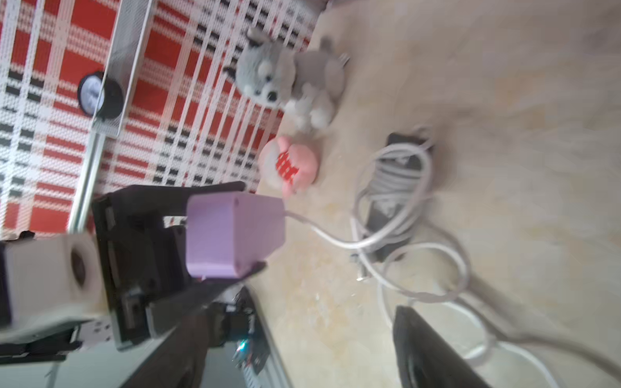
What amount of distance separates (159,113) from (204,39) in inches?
8.50

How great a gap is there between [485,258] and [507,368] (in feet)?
0.308

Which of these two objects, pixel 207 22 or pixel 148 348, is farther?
pixel 148 348

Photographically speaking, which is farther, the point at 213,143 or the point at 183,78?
the point at 213,143

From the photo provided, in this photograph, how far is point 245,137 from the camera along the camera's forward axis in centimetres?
80.4

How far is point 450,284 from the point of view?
31.6cm

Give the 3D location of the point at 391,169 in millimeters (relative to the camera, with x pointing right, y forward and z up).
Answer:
(100, 330, 28)

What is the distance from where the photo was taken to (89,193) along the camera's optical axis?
25.18 inches

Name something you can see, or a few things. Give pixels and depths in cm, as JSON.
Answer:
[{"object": "power strip", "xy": [233, 233], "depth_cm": 16.3}]

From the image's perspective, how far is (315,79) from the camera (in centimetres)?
51.8

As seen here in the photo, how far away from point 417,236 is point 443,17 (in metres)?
0.309

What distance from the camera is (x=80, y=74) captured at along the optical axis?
56.0 cm

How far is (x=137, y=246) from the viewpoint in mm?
177

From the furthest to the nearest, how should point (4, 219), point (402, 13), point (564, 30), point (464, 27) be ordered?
1. point (4, 219)
2. point (402, 13)
3. point (464, 27)
4. point (564, 30)

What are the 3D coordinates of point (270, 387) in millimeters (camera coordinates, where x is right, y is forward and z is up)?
(-82, 540, -362)

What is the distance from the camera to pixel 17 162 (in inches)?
22.15

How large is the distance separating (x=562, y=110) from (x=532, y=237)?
120mm

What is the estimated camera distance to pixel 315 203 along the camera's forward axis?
55.2cm
